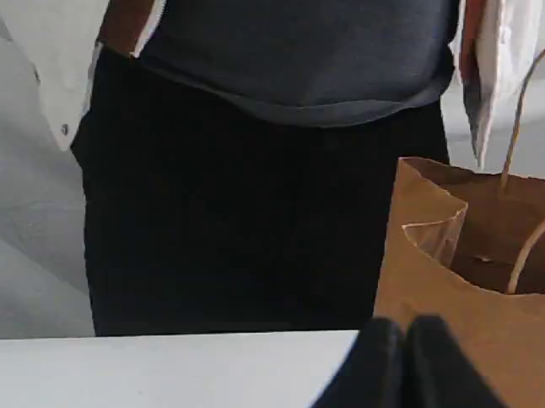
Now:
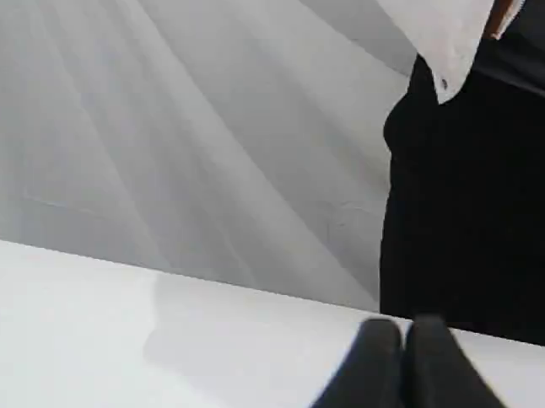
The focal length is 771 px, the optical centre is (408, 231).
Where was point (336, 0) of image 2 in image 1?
out of view
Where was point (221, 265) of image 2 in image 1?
out of view
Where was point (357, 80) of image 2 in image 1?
[21, 75]
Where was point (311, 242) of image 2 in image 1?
[4, 250]
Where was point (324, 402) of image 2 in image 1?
on the gripper
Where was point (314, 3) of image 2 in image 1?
out of view
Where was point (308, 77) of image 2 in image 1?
out of view
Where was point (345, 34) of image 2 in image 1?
out of view
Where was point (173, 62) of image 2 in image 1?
out of view
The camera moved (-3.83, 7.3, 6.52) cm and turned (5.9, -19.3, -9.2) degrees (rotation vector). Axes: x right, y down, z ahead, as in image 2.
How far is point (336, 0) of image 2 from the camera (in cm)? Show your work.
Same point in image 1: out of view, so can't triangulate
Estimated depth ≈ 110.0 cm
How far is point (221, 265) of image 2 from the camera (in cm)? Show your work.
Same point in image 1: out of view, so can't triangulate
Estimated depth ≈ 124.1 cm
